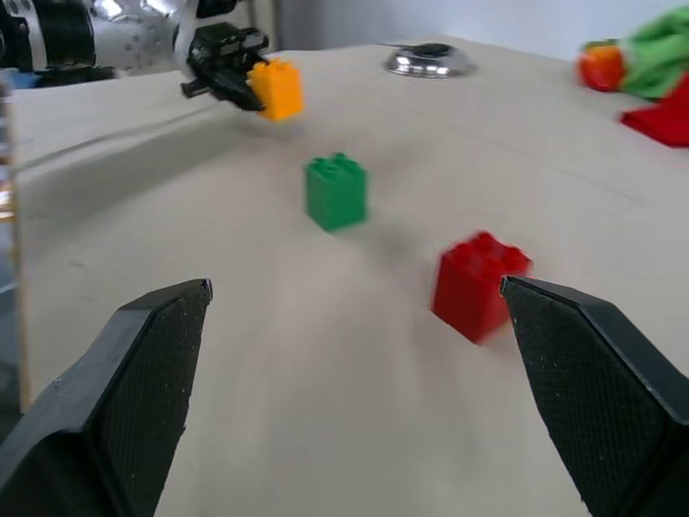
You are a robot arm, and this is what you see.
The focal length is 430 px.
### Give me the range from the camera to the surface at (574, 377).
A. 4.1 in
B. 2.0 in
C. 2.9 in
C.

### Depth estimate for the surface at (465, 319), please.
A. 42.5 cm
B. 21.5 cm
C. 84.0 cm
B.

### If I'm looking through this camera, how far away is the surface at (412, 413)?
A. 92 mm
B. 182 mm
B.

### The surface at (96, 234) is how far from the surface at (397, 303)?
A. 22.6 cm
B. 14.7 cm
A.

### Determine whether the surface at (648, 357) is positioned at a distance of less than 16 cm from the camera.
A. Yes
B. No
A.

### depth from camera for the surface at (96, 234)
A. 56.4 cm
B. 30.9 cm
B.

